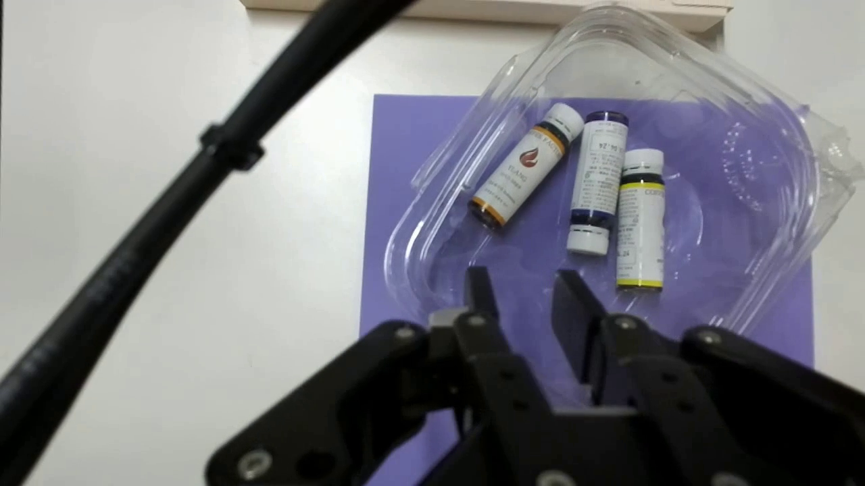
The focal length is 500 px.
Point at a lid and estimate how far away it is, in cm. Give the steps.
Pixel: (563, 115)
Opposite edges: (551, 108), (580, 132)
Size in the image = sqrt((580 - 551)^2 + (132 - 108)^2) = 38 px
Physical size: about 2.2 cm
Distance from the camera = focal length * physical size / size in the image = 500 * 2.2 / 38 = 28.9 cm
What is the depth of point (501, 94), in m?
0.298
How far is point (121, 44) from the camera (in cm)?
30.6
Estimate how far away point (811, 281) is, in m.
0.287
